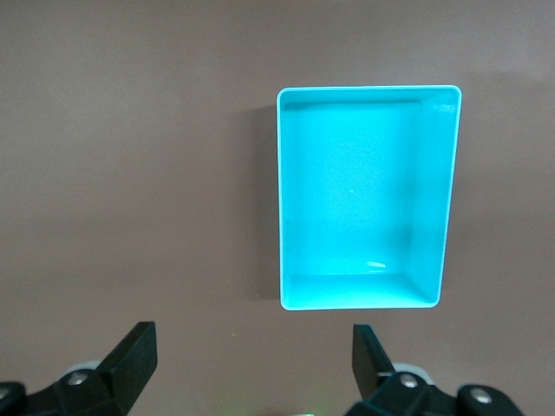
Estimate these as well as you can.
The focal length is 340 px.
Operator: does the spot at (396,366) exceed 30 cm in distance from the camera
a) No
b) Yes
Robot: b) Yes
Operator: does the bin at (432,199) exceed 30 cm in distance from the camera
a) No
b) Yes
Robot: b) Yes
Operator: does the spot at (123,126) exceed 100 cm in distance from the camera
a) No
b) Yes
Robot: a) No
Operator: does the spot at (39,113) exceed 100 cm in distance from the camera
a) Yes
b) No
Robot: b) No
